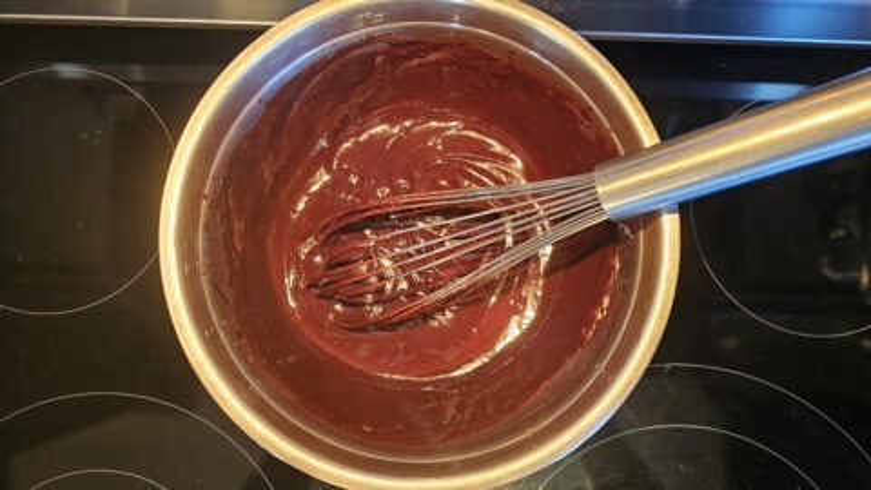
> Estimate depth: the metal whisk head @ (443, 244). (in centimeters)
Approx. 54.0 centimeters
